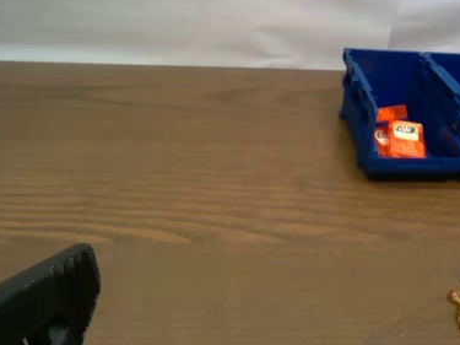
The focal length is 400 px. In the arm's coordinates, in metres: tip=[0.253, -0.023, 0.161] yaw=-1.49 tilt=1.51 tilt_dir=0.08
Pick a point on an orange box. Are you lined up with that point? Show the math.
Orange box: at (405, 131)
Spot straight below the gripper: below the picture
Offset right in the picture ≈ 0.117 m
Offset up in the picture ≈ 0.298 m
Picture right, in the arm's axes = (cos(yaw), sin(yaw)) = (cos(-1.49), sin(-1.49)) = (0.081, -0.997)
Picture up, in the arm's axes = (-sin(yaw), cos(yaw)) = (0.997, 0.081)
Move = offset right * picture right + offset up * picture up = 0.117 * (0.081, -0.997) + 0.298 * (0.997, 0.081) = (0.307, -0.093) m
Goal = tip + move = (0.253, -0.023) + (0.307, -0.093) = (0.560, -0.116) m
Length of the move = sqrt(0.307^2 + (-0.093)^2) = 0.321 m
Lined up (within 0.02 m)? 0.321 >= 0.02, so no
